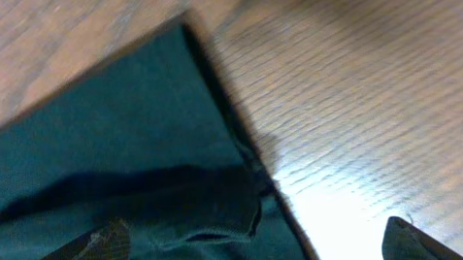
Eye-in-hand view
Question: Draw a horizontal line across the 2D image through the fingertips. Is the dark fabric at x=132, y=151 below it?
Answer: no

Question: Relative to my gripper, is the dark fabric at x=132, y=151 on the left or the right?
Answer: left

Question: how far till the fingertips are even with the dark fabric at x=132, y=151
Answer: around 3.5 inches

